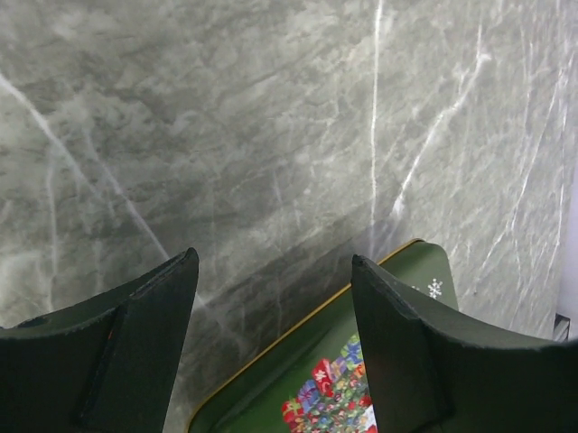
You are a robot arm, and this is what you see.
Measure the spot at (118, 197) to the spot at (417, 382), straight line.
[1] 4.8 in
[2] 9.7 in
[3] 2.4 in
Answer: 1
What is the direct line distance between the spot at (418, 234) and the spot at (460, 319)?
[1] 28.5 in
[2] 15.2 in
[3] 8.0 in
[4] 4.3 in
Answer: 3
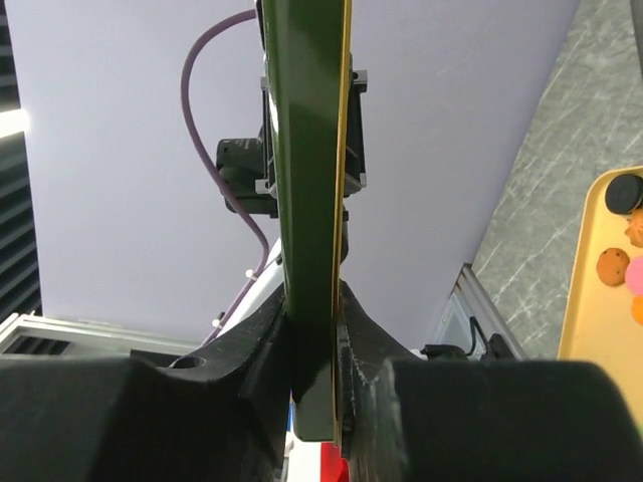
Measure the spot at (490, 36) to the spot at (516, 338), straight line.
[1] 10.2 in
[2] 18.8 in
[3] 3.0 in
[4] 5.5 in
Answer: 2
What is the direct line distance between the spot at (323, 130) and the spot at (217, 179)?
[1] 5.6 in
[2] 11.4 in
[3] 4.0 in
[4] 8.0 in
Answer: 2
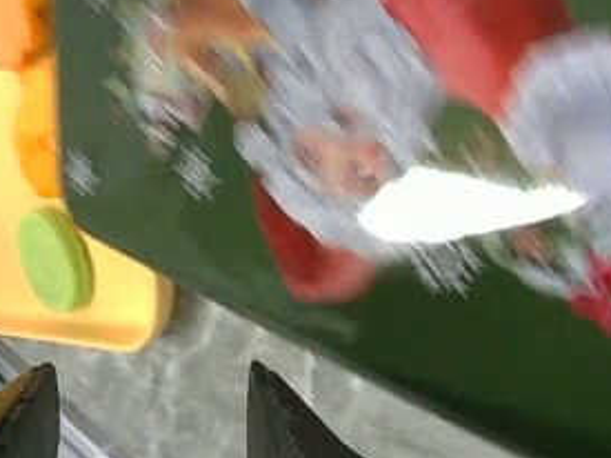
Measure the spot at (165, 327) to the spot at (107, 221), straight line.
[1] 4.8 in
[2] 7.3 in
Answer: 1
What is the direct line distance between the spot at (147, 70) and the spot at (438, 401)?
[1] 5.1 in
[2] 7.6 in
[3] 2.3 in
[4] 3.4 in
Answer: 4
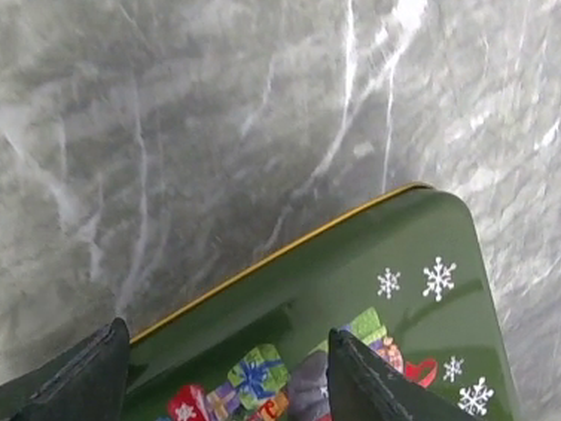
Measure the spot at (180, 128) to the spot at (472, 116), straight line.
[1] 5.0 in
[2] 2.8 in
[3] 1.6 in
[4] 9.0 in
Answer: 1
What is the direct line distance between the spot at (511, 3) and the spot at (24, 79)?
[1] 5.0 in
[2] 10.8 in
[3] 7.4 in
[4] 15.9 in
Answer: 3
